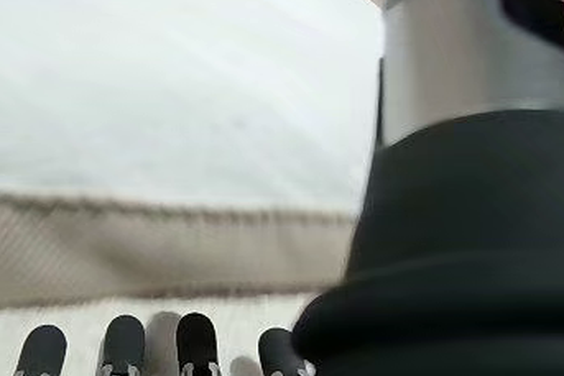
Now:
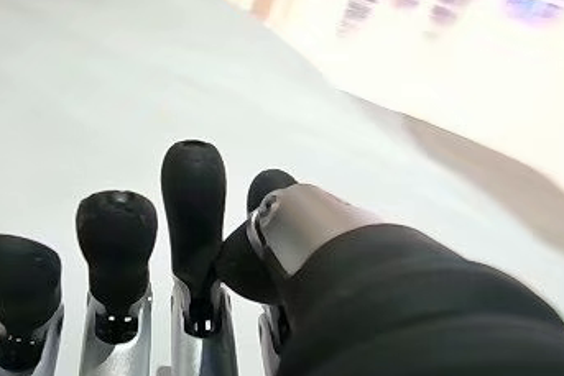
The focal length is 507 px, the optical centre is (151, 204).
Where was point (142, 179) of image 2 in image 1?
out of view
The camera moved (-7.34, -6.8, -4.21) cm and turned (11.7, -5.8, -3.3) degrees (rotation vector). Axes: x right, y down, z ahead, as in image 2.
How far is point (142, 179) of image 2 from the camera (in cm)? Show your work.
Same point in image 1: out of view, so can't triangulate
Estimated depth ≈ 36.2 cm
